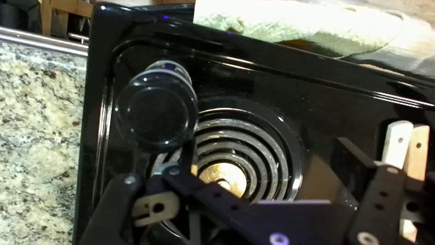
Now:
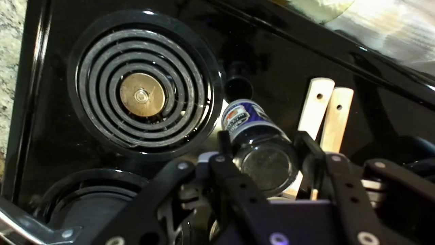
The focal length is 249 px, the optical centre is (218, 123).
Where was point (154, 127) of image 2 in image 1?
hidden
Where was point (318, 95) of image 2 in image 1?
[400, 139]
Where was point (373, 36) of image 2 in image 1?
[412, 61]
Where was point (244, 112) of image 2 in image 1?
hidden
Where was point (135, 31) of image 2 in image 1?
[208, 122]
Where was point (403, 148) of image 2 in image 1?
out of view
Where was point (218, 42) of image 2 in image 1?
[292, 111]
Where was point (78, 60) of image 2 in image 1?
[145, 166]
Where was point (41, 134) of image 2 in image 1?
out of view
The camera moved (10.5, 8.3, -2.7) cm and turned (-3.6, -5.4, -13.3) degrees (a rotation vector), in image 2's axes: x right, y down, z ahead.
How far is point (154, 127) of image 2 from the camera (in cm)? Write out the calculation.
Same point in image 1: hidden, so can't triangulate
Depth ≈ 30.7 cm
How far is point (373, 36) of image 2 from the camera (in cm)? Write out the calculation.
Same point in image 1: (412, 61)
Lens distortion: small
With the camera's turn undone = (412, 61) rotated by (3.6, 5.4, 13.3) degrees = (468, 92)
Parallax in x = 468 - 373 = 95 px
Pixels from centre = 468 - 218 = 250 px
Depth = (focal length · move right - pixels from centre · move ahead) / parallax = (249 · 10.5 - 250 · (-2.7)) / 95 = (2614.5 - (-675)) / 95 = 3289.5 / 95 = 34.6 cm
